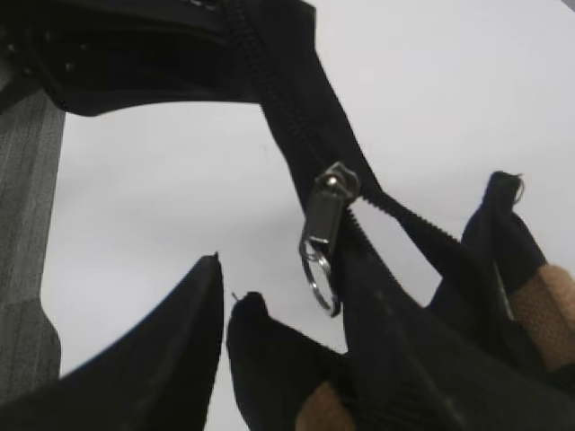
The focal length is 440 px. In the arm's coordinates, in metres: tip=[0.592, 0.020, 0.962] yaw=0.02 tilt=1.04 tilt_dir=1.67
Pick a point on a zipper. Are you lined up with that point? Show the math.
Zipper: at (325, 235)
Where the gripper would land if it went straight down: (323, 414)
Gap right in the picture ≈ 0.012 m
Gap up in the picture ≈ 0.008 m
Picture right, in the arm's axes = (cos(yaw), sin(yaw)) = (cos(0.02), sin(0.02)) = (1.000, 0.020)
Picture up, in the arm's axes = (-sin(yaw), cos(yaw)) = (-0.020, 1.000)
Move = gap right × picture right + gap up × picture up = 0.012 × (1.000, 0.020) + 0.008 × (-0.020, 1.000) = (0.012, 0.008) m
Goal = tip + move = (0.592, 0.020) + (0.012, 0.008) = (0.604, 0.028) m
Length of the move = √(0.012² + 0.008²) = 0.014 m
Lined up (within 0.02 m)? 0.014 < 0.02, so yes
